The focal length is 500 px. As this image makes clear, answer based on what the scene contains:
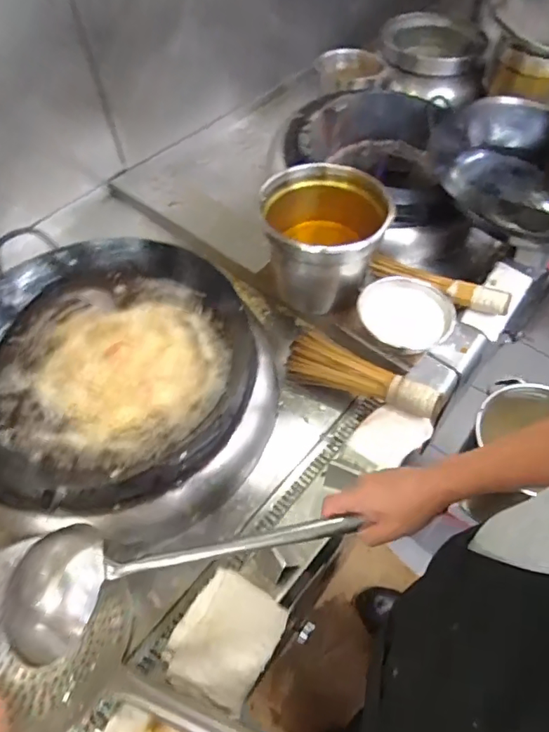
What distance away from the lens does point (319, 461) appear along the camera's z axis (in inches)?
33.38

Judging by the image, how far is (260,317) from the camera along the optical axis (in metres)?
1.018

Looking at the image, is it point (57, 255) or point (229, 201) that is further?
point (229, 201)

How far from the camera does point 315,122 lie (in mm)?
1147

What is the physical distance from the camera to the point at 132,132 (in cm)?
175.9

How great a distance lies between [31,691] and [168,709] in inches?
7.78

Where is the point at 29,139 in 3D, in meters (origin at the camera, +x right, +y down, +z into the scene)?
(-0.533, -0.501, 1.114)

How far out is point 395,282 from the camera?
0.898m

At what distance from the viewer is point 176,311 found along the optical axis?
81.8cm

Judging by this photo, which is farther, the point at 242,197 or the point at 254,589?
the point at 242,197

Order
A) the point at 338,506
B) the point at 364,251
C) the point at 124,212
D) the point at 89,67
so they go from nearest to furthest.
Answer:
the point at 338,506
the point at 364,251
the point at 89,67
the point at 124,212

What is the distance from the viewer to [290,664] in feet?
4.348

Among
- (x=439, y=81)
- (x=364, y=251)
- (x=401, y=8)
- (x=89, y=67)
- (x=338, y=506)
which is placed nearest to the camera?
(x=338, y=506)

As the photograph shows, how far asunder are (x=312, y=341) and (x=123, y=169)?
2.297 ft

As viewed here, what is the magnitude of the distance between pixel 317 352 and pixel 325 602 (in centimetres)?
80.4

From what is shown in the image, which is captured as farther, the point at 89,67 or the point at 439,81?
the point at 439,81

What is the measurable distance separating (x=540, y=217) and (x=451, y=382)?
0.419 meters

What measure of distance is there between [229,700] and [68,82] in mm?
1155

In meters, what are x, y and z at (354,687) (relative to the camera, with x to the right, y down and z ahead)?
(0.212, 0.829, 1.305)

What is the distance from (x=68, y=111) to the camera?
1102mm

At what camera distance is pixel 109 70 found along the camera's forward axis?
5.078ft

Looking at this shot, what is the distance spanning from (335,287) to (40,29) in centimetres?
75.6

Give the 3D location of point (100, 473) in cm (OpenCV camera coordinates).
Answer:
(-22.1, 13.7, 66.5)
